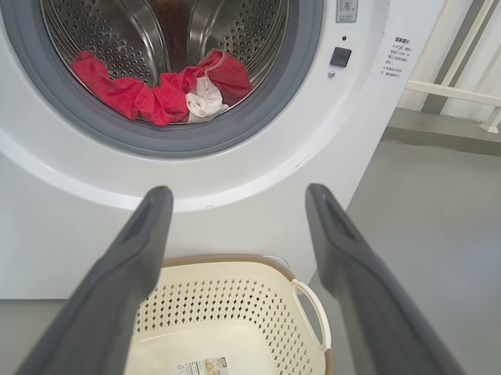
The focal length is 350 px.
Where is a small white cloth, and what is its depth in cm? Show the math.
Location: (204, 96)
Edge pixels: (188, 108), (219, 90)
Size in the image = √((219 − 188)² + (108 − 90)²) = 36 px
True size ≈ 5.0 cm
Distance from the camera = focal length × true size / size in the image = 350 × 5.0 / 36 = 48.6 cm
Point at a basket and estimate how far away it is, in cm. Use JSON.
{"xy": [226, 345], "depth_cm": 52.0}
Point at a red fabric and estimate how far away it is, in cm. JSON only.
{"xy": [155, 103], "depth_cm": 45.8}
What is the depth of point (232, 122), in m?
0.433
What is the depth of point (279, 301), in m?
0.512
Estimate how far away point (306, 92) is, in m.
0.416
